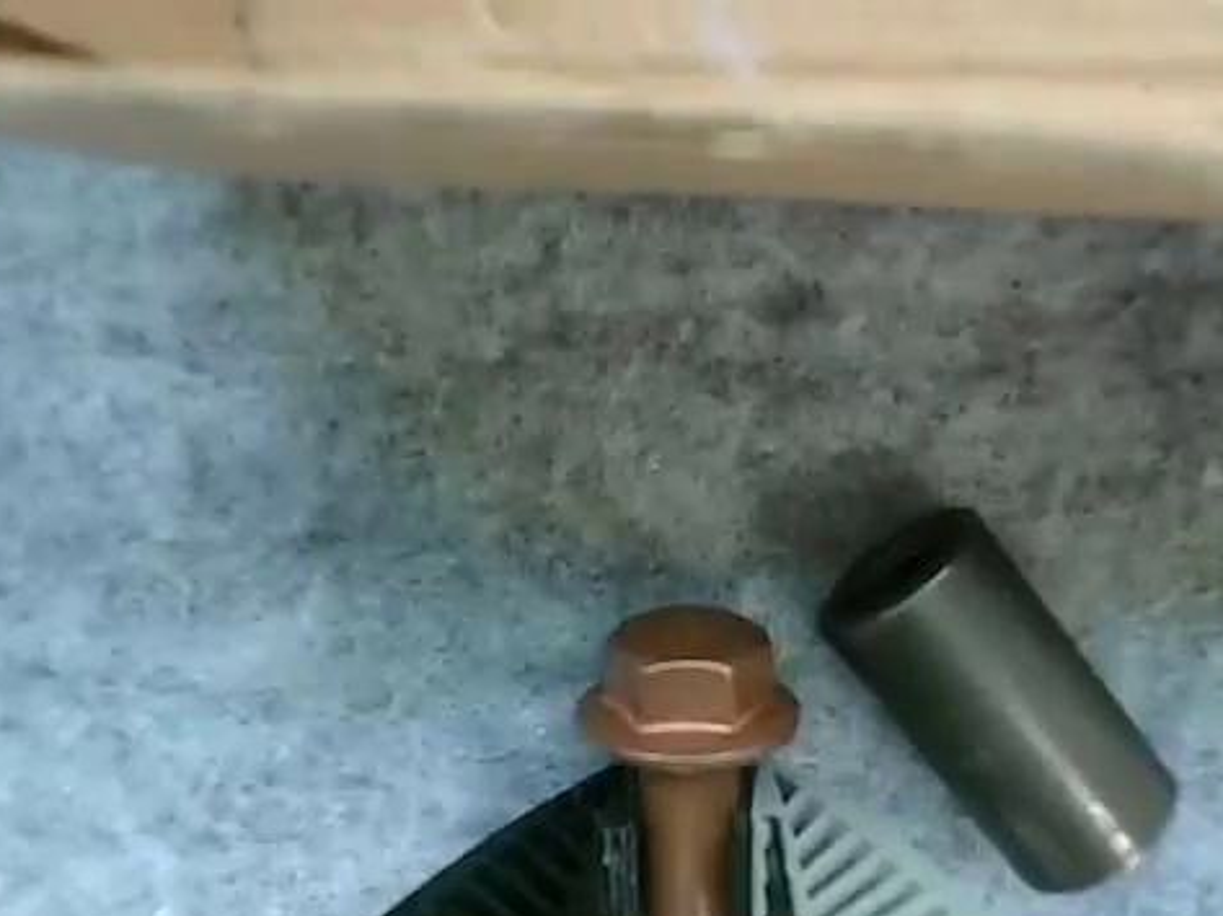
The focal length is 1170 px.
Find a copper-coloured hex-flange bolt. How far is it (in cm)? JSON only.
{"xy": [686, 705], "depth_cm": 10.0}
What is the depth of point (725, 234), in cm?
9.5
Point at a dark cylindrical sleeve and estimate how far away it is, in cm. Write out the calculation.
Pixel: (1001, 699)
Opposite edges: (874, 543), (1137, 863)
Size in the image = √((1137 − 874)² + (863 − 543)²) = 414 px
Real size ≈ 3.7 cm
Distance from the camera = focal length × real size / size in the image = 1170 × 3.7 / 414 = 10.5 cm
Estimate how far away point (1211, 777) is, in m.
0.113
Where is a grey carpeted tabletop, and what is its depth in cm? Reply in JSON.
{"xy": [195, 648], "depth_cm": 10.9}
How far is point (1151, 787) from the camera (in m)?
0.104
